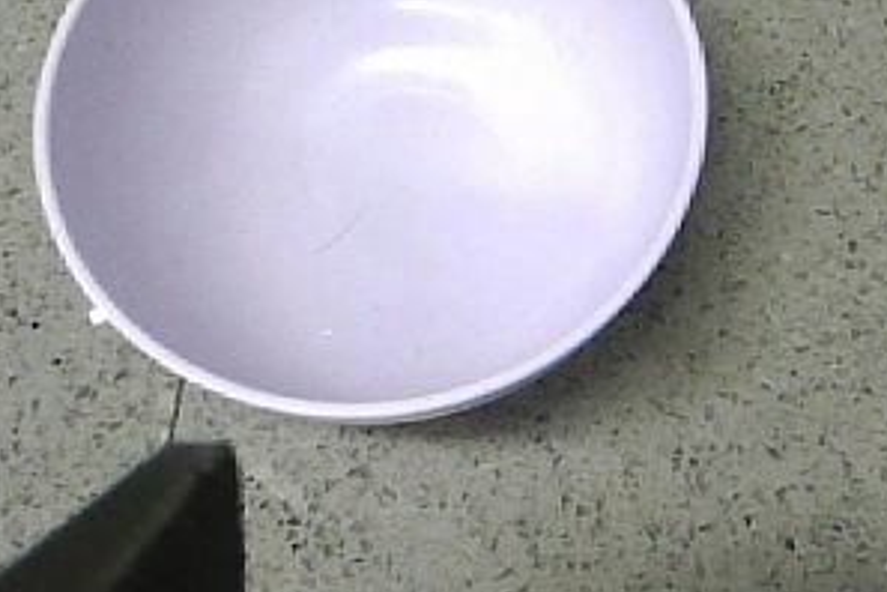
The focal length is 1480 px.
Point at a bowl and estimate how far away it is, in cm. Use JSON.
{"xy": [374, 115], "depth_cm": 34.8}
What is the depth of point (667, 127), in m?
0.306
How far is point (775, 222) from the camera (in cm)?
35.2
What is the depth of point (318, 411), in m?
0.273
